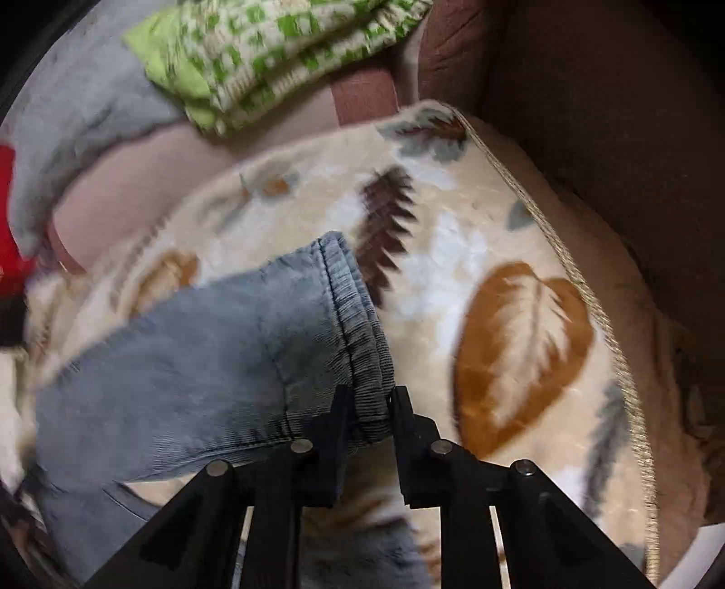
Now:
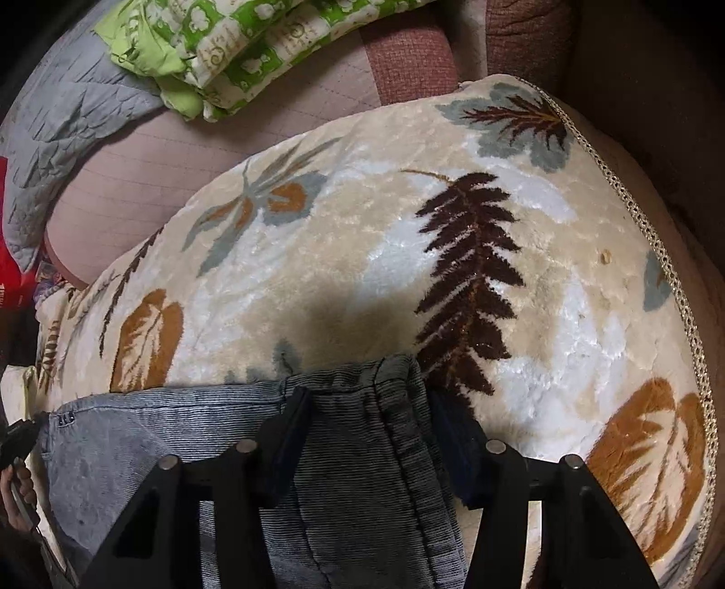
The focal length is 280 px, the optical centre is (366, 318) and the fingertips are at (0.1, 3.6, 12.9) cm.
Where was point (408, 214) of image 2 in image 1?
[354, 194]
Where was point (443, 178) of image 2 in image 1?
[376, 174]
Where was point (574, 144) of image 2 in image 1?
[471, 145]
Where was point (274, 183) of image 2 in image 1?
[266, 180]
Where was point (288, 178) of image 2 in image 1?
[277, 177]
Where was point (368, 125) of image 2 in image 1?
[330, 142]
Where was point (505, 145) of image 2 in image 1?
[418, 150]
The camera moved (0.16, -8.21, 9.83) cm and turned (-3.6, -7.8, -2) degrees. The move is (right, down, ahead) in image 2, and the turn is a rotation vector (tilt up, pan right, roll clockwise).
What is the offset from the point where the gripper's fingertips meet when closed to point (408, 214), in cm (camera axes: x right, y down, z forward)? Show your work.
In image 1: (354, 194)
Lens distortion: too large to triangulate
Depth by eye ≈ 15.7 cm
Right of the camera ≈ 2.5 cm
Down from the camera ≈ -6.2 cm
From the fingertips = (right, down, depth) - fingertips = (2.5, -6.2, 15.7) - (0.1, 3.6, 12.9) = (2.4, -9.8, 2.8) cm
Between the fingers? no
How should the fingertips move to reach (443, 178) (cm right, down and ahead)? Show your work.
In image 1: (376, 174)
Lens distortion: too large to triangulate
Depth by eye ≈ 16.1 cm
Right of the camera ≈ 5.0 cm
Down from the camera ≈ -9.1 cm
From the fingertips = (right, down, depth) - fingertips = (5.0, -9.1, 16.1) - (0.1, 3.6, 12.9) = (4.9, -12.7, 3.2) cm
Between the fingers? no
